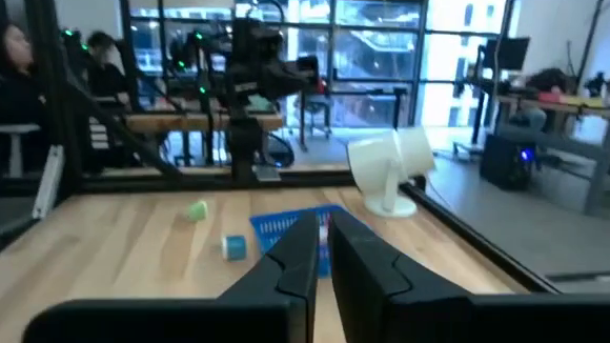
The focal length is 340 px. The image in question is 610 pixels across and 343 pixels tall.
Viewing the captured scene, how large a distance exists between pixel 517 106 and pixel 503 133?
39.2cm

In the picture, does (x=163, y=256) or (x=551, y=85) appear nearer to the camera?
(x=163, y=256)

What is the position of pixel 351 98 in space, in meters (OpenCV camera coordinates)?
(0.601, -0.944, 4.436)

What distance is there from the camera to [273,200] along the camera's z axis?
72.1 centimetres

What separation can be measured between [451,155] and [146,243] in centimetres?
388.9

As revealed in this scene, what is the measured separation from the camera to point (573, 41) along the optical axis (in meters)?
3.523

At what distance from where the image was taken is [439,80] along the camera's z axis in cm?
452.8

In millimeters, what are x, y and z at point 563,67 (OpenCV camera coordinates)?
(2697, -1082, 3601)

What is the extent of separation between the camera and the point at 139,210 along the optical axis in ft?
2.113

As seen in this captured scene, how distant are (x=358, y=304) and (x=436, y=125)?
4.980 metres

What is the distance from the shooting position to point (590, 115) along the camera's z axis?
2643mm

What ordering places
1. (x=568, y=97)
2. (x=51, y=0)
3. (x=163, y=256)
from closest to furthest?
(x=163, y=256)
(x=51, y=0)
(x=568, y=97)

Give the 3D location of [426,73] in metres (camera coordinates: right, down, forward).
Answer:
(1.583, -1.284, 4.489)

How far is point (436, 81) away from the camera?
4530mm

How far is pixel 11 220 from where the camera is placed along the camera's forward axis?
1.920 feet

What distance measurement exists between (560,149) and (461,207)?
42.08 inches

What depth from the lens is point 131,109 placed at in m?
1.846

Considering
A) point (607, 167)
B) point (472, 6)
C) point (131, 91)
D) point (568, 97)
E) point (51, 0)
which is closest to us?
point (51, 0)

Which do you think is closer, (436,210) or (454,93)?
(436,210)

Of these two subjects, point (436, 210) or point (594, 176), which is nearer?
point (436, 210)

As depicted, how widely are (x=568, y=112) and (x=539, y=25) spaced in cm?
156.5

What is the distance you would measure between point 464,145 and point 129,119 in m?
3.431

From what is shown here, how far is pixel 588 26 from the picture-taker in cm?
340.2
